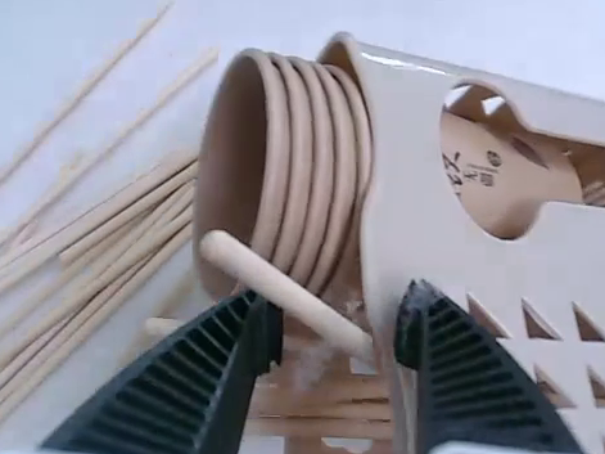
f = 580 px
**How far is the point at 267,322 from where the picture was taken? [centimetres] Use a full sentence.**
The point at 267,322 has a depth from the camera of 13.0 cm.

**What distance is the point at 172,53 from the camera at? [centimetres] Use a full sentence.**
The point at 172,53 has a depth from the camera of 35.8 cm.

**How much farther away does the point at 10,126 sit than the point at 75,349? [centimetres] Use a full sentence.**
The depth offset of the point at 10,126 relative to the point at 75,349 is 6.3 cm.

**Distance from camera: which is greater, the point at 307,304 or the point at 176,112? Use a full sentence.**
Comparing the point at 176,112 and the point at 307,304, the more distant object is the point at 176,112.

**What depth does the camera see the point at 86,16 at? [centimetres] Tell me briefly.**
The point at 86,16 sits 37.8 cm from the camera.

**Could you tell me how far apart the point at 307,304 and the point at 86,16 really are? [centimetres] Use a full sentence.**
The estimated distance from the point at 86,16 to the point at 307,304 is 32.4 cm.

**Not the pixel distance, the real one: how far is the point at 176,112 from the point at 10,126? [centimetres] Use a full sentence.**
A straight line from the point at 176,112 to the point at 10,126 would be 11.2 cm long.

